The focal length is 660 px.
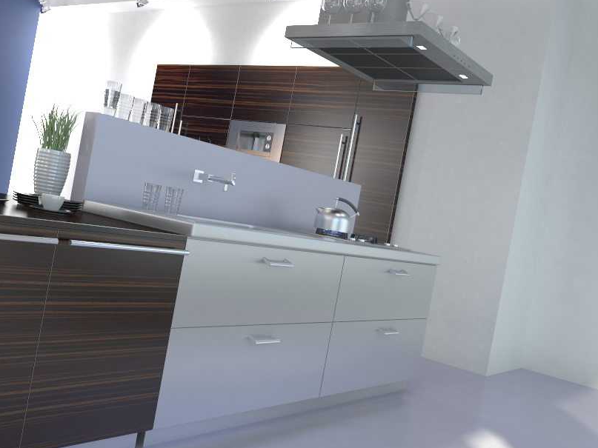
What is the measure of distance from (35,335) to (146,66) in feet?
21.8

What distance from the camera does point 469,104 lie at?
5551mm

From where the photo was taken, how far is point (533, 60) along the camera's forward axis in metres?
5.24

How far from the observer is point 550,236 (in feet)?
19.2

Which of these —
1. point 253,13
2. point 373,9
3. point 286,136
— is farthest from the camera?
point 253,13

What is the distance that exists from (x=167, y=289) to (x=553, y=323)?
4.33 meters

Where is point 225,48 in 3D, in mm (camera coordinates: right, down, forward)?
(-821, -1973, 7441)

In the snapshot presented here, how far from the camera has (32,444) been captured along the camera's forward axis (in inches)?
85.5

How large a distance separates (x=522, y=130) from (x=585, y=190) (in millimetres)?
985

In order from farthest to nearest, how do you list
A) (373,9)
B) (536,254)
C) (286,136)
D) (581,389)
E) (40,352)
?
(286,136) → (536,254) → (581,389) → (373,9) → (40,352)

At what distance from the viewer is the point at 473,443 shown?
11.1ft

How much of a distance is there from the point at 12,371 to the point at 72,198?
1121 millimetres

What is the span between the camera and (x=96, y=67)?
8909 mm

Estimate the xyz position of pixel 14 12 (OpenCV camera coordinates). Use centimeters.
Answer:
(-383, -285, 907)

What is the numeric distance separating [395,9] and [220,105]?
3535mm

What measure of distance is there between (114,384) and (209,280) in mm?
544

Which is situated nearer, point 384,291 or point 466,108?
point 384,291

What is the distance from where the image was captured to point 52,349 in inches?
85.7

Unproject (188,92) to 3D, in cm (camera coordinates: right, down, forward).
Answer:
(-127, -152, 765)

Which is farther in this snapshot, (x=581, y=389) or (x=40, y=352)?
(x=581, y=389)

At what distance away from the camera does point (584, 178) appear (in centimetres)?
573

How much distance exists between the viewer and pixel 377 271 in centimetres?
370

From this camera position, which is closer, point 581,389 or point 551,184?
point 581,389
